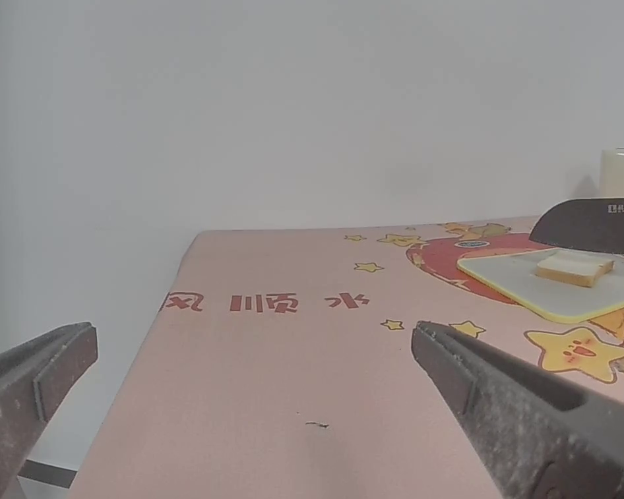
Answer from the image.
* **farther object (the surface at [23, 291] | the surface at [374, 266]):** The surface at [23, 291].
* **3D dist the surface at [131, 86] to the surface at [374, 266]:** 53.3 cm.
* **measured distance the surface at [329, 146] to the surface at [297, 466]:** 57.7 cm.
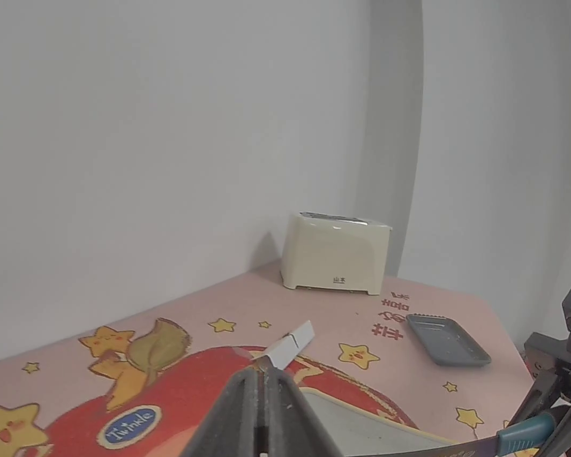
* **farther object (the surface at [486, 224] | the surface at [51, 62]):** The surface at [486, 224].
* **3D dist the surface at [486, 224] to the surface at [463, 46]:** 86.3 cm.
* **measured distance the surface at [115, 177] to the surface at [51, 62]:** 16.3 cm.
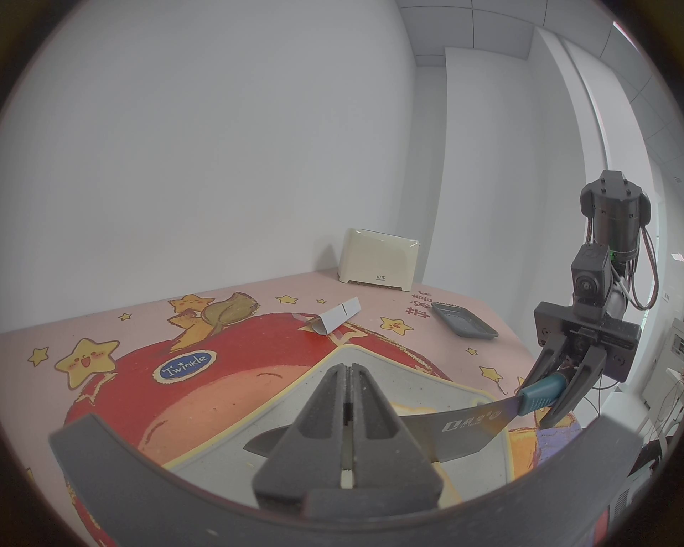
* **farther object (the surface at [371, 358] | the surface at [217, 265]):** The surface at [217, 265].
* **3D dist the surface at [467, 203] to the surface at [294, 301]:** 131.9 cm.
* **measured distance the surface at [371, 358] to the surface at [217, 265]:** 31.1 cm.
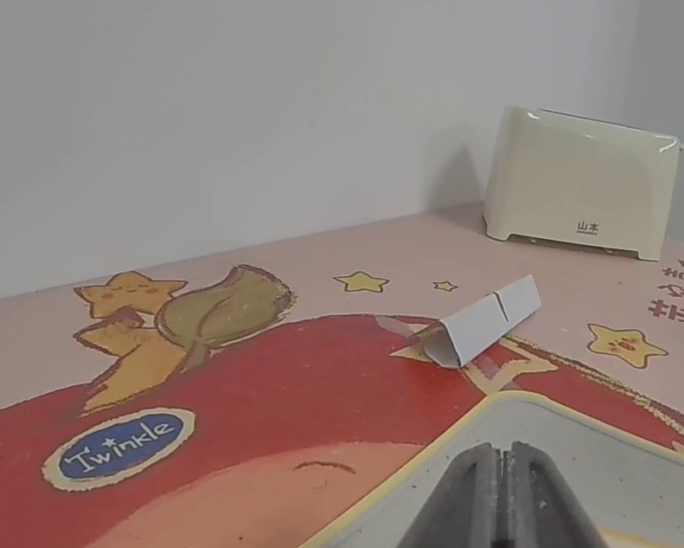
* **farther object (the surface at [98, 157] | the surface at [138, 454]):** The surface at [98, 157].
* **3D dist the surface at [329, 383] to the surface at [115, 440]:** 10.3 cm.
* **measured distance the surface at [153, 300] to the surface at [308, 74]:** 23.5 cm.
